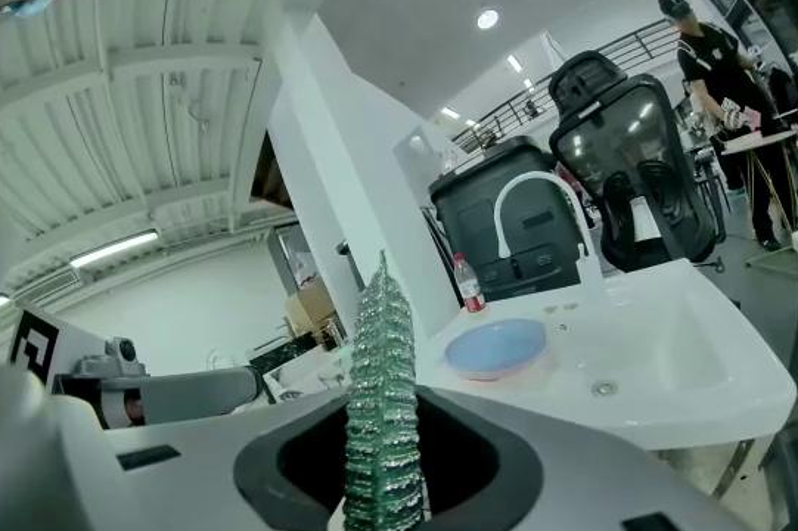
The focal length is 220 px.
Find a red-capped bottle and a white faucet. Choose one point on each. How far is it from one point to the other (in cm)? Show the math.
Red-capped bottle: at (469, 283), depth ≈ 66.6 cm
White faucet: at (590, 273), depth ≈ 42.4 cm
Offset across the image ≈ 23.3 cm
Depth offset = 66.6 − 42.4 = 24.2 cm
Straight-line distance = √(offset across the image² + depth offset²) = √(23.3² + 24.2²) = 33.6 cm
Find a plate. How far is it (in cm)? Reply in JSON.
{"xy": [494, 347], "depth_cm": 52.7}
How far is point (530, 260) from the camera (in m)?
0.799
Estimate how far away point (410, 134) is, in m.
1.993
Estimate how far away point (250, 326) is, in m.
3.349
